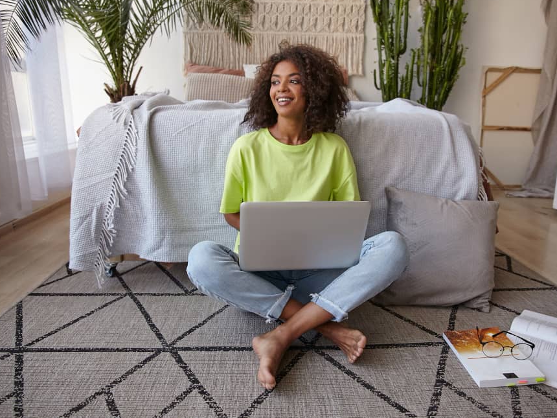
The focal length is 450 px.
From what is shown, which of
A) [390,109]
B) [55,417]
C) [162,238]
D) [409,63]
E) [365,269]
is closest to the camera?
[55,417]

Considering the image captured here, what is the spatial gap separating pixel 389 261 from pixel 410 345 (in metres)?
0.26

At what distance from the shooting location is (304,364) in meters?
1.16

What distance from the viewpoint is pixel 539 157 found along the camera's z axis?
3502mm

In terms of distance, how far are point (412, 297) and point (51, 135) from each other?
2123 mm

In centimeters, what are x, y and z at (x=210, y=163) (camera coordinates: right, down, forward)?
(-23, -15, 156)

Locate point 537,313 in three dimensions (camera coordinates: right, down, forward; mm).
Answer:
(805, 327, 1389)

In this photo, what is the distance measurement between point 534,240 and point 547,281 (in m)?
0.64

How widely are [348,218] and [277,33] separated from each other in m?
2.76

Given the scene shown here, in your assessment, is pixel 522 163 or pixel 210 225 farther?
pixel 522 163

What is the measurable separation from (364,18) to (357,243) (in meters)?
2.87

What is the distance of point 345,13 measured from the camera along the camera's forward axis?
11.5 ft

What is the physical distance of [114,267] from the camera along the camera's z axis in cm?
178

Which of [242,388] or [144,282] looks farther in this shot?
[144,282]

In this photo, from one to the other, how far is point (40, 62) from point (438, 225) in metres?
2.20

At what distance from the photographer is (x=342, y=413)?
38.6 inches

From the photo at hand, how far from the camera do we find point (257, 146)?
4.45ft

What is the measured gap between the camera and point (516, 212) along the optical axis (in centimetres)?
292

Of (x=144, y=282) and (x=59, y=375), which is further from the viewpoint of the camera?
(x=144, y=282)

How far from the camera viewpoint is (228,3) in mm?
3009

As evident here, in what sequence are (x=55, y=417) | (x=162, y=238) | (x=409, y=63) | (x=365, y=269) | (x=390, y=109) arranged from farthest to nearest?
(x=409, y=63) → (x=390, y=109) → (x=162, y=238) → (x=365, y=269) → (x=55, y=417)

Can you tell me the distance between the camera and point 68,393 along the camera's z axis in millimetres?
1042

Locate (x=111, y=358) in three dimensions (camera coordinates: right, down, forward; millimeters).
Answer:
(-432, 386, 1191)
